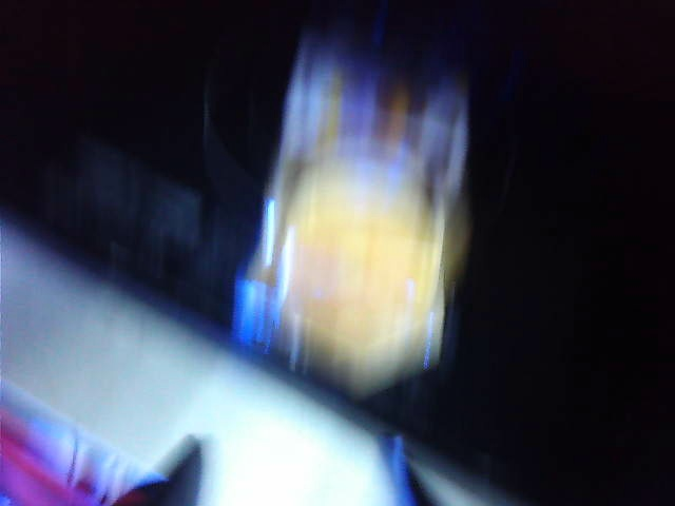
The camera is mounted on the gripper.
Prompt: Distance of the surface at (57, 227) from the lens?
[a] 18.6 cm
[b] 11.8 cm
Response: [a] 18.6 cm

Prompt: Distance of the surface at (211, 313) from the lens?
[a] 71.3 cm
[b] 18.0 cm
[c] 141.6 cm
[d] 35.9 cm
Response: [b] 18.0 cm

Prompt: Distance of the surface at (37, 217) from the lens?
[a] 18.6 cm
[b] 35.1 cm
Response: [a] 18.6 cm

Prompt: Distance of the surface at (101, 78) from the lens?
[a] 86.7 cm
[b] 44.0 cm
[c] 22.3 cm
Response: [c] 22.3 cm

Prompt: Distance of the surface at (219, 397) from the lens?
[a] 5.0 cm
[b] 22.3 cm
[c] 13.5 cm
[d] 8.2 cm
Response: [b] 22.3 cm

